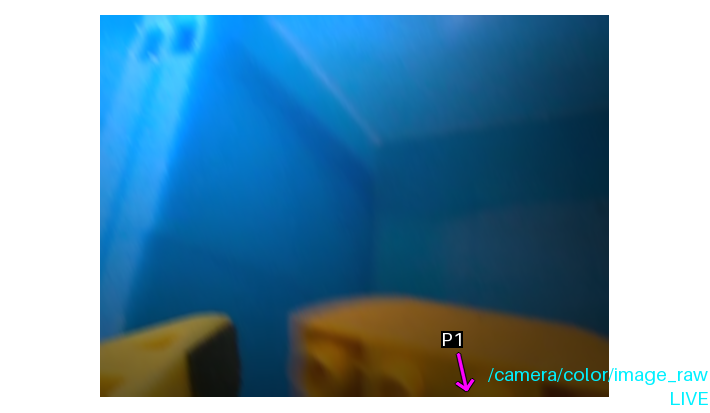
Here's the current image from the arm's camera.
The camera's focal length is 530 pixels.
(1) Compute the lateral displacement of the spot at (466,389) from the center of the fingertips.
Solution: right 0.5 cm
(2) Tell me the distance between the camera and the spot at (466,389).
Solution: 7.7 cm
